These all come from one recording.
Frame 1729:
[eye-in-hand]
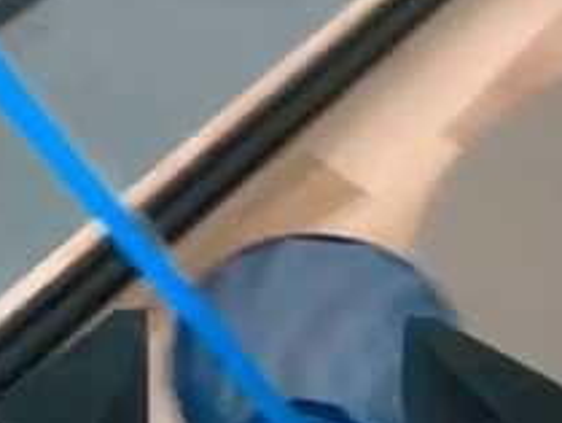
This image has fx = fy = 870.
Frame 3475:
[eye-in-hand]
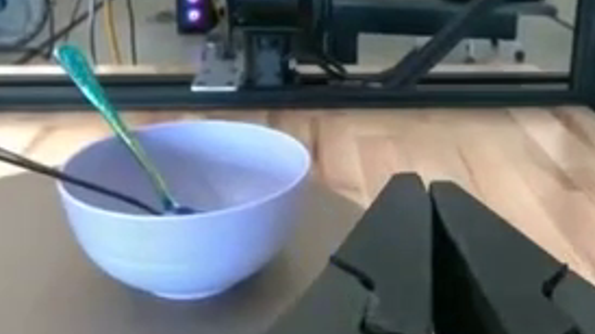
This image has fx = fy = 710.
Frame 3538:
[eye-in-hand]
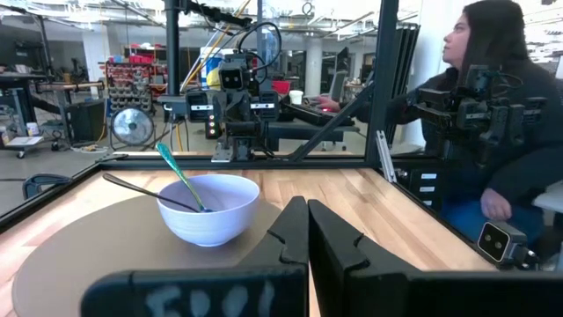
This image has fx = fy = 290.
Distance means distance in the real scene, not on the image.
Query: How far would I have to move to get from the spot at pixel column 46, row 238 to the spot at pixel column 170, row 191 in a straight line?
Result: 165 mm.
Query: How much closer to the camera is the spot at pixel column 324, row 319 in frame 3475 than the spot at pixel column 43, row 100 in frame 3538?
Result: 3208 mm.
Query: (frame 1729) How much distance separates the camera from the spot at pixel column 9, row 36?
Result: 1739 mm.
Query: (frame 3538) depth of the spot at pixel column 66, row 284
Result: 296 mm.
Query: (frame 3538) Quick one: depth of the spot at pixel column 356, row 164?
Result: 601 mm.
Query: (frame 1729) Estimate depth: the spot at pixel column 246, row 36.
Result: 1732 mm.
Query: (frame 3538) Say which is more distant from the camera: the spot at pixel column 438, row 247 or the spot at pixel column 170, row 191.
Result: The spot at pixel column 170, row 191.
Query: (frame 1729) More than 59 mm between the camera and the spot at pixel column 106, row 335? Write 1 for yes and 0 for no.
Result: 1
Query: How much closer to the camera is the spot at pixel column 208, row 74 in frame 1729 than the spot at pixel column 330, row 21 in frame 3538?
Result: 1375 mm.
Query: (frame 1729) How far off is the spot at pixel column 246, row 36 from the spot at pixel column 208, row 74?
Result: 124 mm.
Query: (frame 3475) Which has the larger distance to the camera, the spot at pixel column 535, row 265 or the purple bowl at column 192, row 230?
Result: The purple bowl at column 192, row 230.
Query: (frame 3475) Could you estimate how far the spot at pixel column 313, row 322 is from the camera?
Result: 66 mm.
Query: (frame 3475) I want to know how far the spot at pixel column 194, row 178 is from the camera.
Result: 424 mm.
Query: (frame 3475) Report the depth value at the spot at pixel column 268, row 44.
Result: 609 mm.
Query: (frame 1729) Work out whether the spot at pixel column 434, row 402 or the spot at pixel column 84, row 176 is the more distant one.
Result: The spot at pixel column 84, row 176.
